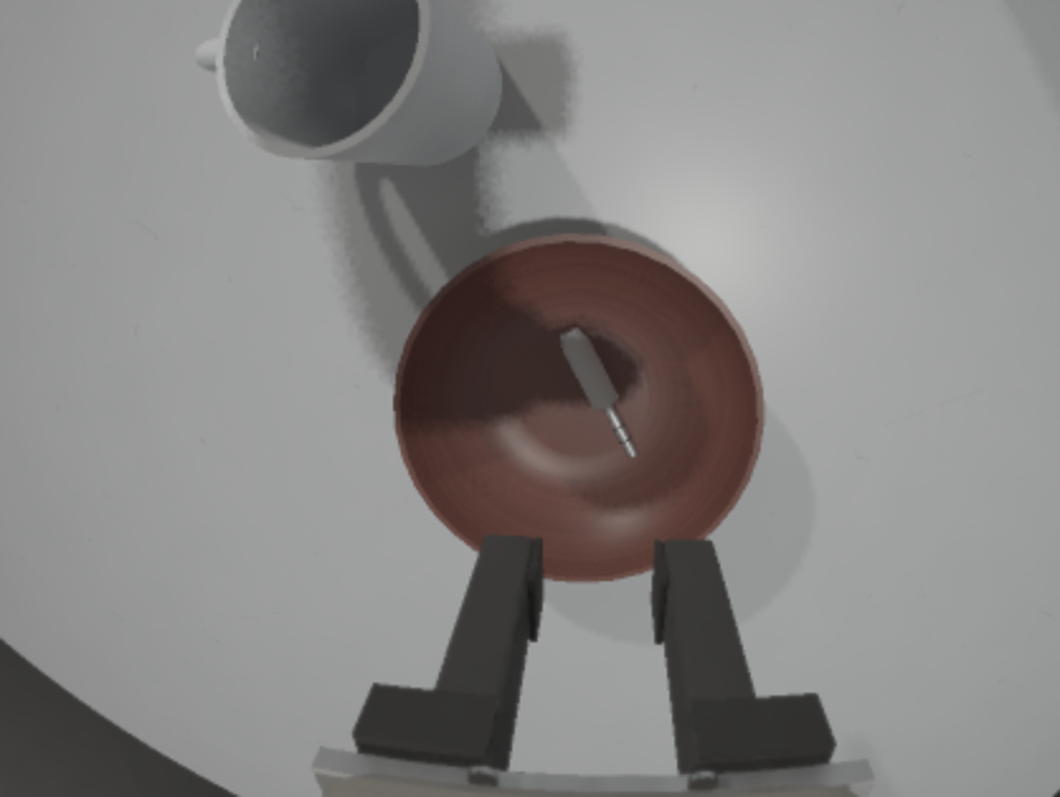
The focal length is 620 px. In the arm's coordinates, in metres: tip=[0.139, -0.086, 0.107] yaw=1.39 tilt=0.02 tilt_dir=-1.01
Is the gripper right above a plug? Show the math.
Plug: pixel (597, 384)
Where the gripper would land: (606, 404)
Error right in the picture ≈ -0.004 m
Error up in the picture ≈ 0.009 m
Picture right, in the arm's axes = (cos(yaw), sin(yaw)) = (cos(1.39), sin(1.39)) = (0.180, 0.984)
Picture up, in the arm's axes = (-sin(yaw), cos(yaw)) = (-0.984, 0.180)
Move = error right × picture right + error up × picture up = -0.004 × (0.180, 0.984) + 0.009 × (-0.984, 0.180) = (-0.010, -0.002) m
Target = tip + move = (0.139, -0.086) + (-0.010, -0.002) = (0.129, -0.088) m
Length of the move = √((-0.010)² + (-0.002)²) = 0.010 m
Lined up (within 0.02 m)? 0.010 < 0.02, so yes
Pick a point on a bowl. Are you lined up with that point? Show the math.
Bowl: pixel (538, 425)
Where the gripper would land: (606, 404)
Error right in the picture ≈ -0.033 m
Error up in the picture ≈ -0.016 m
Picture right, in the arm's axes = (cos(yaw), sin(yaw)) = (cos(1.39), sin(1.39)) = (0.180, 0.984)
Picture up, in the arm's axes = (-sin(yaw), cos(yaw)) = (-0.984, 0.180)
Move = error right × picture right + error up × picture up = -0.033 × (0.180, 0.984) + (-0.016) × (-0.984, 0.180) = (0.010, -0.035) m
Target = tip + move = (0.139, -0.086) + (0.010, -0.035) = (0.149, -0.121) m
Length of the move = √(0.010² + (-0.035)²) = 0.036 m
Lined up (within 0.02 m)? 0.036 ≥ 0.02, so no
